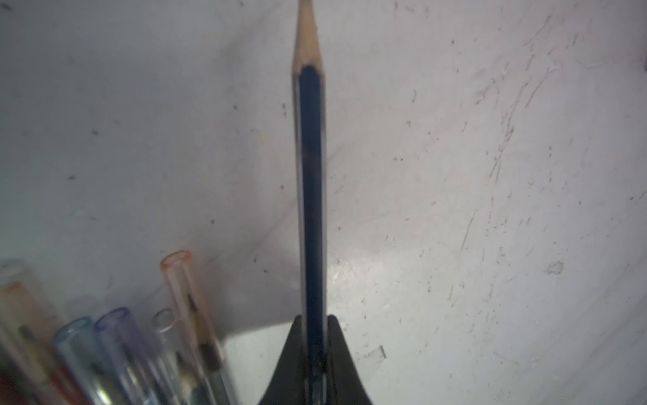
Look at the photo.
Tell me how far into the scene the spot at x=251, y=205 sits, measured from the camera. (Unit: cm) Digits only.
8.7
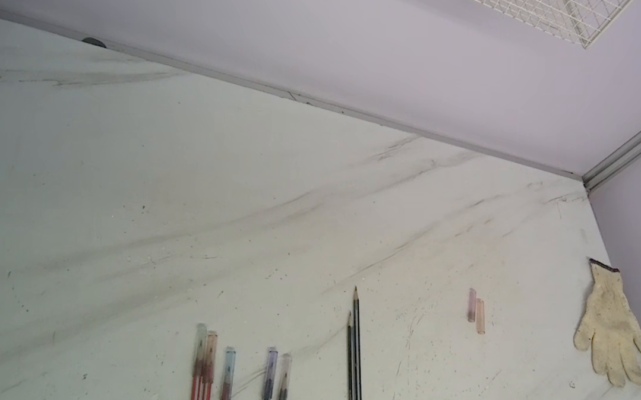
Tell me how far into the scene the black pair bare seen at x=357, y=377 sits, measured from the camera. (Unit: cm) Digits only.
47.1
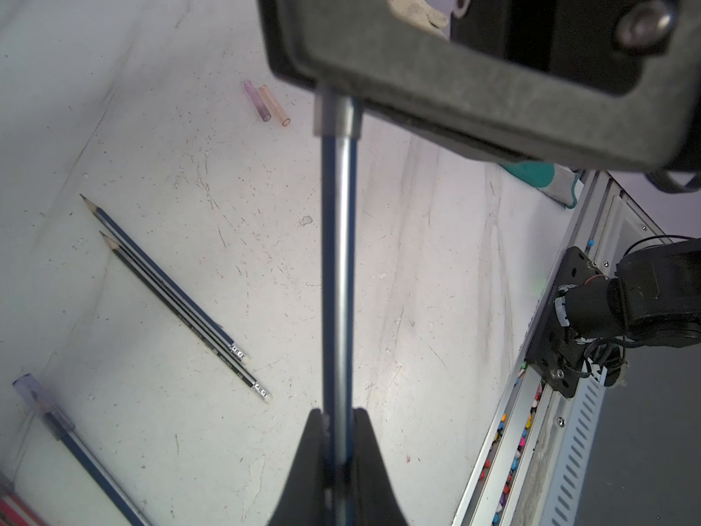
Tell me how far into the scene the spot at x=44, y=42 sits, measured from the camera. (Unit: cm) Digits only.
25.7
